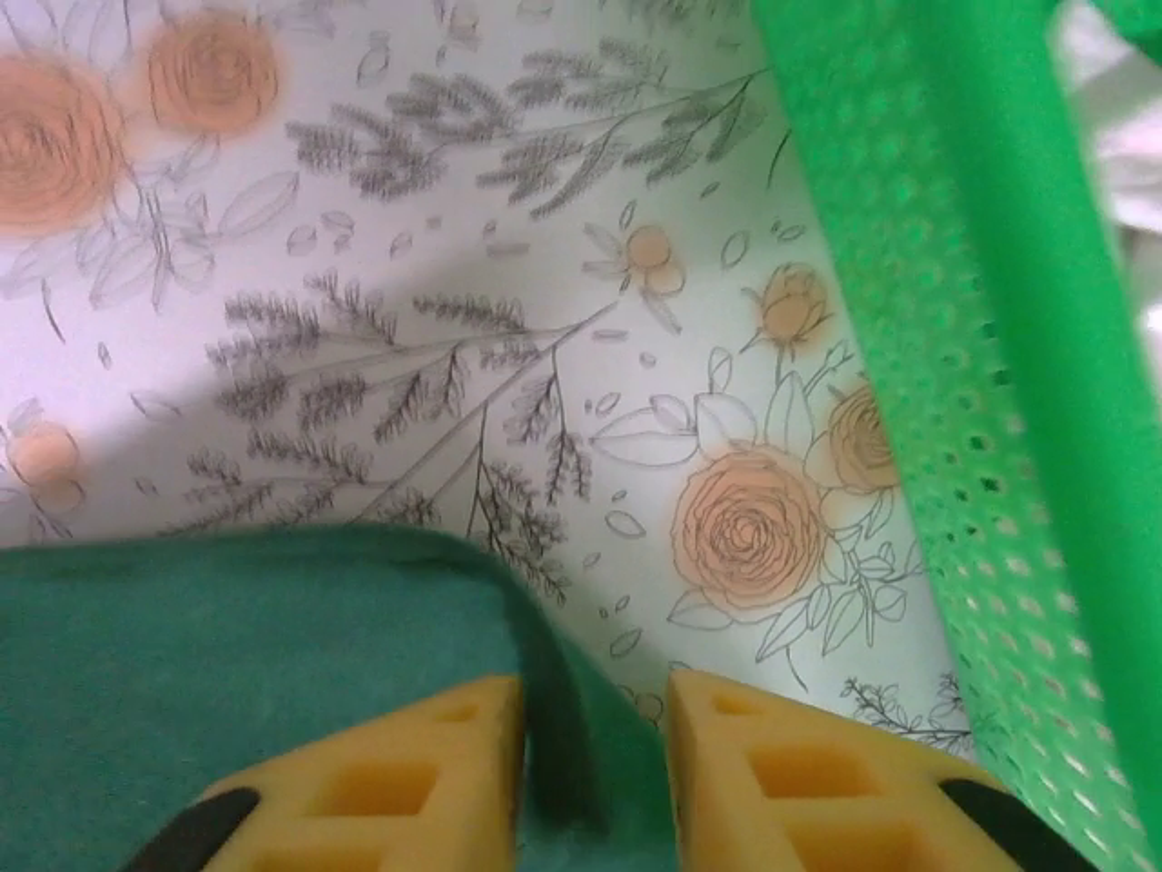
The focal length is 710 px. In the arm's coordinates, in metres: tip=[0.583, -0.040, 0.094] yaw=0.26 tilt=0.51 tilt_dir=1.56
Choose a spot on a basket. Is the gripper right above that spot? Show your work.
Basket: pixel (990, 455)
Where the gripper would land: (545, 605)
Gap right in the picture ≈ 0.071 m
Gap up in the picture ≈ 0.033 m
Picture right, in the arm's axes = (cos(yaw), sin(yaw)) = (cos(0.26), sin(0.26)) = (0.966, 0.257)
Picture up, in the arm's axes = (-sin(yaw), cos(yaw)) = (-0.257, 0.966)
Move = gap right · picture right + gap up · picture up = 0.071 · (0.966, 0.257) + 0.033 · (-0.257, 0.966) = (0.060, 0.050) m
New position = tip + move = (0.583, -0.040) + (0.060, 0.050) = (0.643, 0.010) m
Distance to move = √(0.060² + 0.050²) = 0.078 m
Lined up (within 0.02 m)? 0.078 ≥ 0.02, so no
